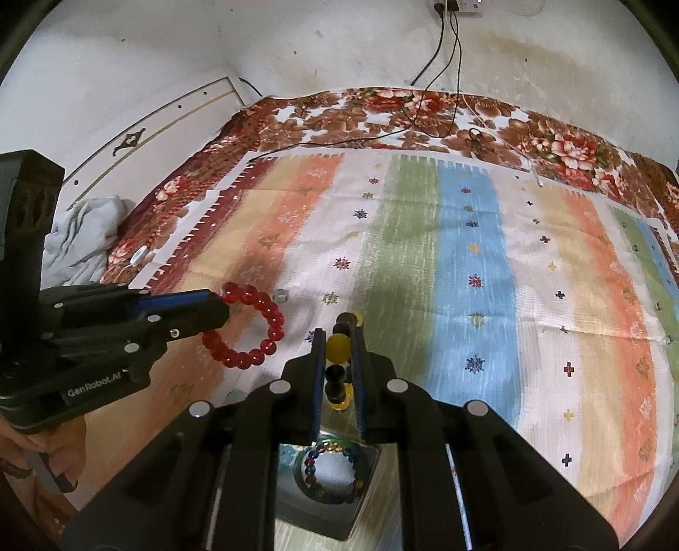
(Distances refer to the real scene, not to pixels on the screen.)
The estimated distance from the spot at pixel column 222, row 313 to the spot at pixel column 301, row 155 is 0.585 m.
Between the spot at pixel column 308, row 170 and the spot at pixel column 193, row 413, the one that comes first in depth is the spot at pixel column 193, row 413.
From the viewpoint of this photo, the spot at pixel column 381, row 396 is 0.077 m away.
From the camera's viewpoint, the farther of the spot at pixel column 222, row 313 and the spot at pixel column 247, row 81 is the spot at pixel column 247, row 81.
